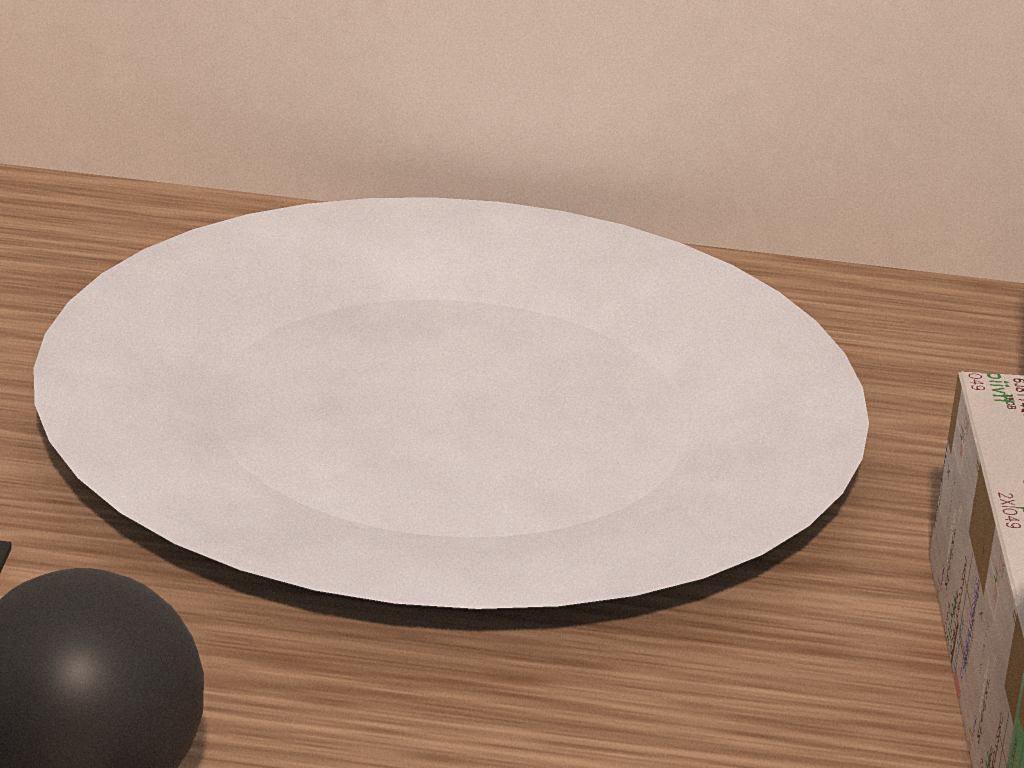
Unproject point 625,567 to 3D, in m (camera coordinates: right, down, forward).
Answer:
(0.032, 0.051, 0.826)

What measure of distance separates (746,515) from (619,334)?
12.6 cm

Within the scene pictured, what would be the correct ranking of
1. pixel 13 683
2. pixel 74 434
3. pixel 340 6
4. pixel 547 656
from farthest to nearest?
pixel 340 6 → pixel 74 434 → pixel 547 656 → pixel 13 683

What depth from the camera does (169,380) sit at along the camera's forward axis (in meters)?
0.911

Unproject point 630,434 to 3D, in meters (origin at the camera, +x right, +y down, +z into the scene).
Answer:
(0.036, 0.015, 0.909)

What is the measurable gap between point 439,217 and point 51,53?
15.0 centimetres

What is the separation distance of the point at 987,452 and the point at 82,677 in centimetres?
25.3

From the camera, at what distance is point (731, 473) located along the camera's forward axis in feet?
2.891

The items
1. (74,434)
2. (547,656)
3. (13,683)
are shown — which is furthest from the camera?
(74,434)

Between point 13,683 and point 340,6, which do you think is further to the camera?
point 340,6

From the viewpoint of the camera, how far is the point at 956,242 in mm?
1023

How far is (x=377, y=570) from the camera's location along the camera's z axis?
81.7cm

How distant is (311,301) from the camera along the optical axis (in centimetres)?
96.8

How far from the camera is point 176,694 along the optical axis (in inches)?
28.02

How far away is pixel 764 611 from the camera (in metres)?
0.835

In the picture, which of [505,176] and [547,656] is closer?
[547,656]

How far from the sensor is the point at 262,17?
1.017m

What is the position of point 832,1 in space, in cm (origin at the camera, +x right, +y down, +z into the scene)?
(10.7, -12.7, 98.7)

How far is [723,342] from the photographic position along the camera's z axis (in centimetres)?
95.2

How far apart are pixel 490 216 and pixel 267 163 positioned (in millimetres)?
87

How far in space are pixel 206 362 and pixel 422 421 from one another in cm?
7.3

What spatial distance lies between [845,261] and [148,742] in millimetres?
404

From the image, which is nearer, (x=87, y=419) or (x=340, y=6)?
(x=87, y=419)
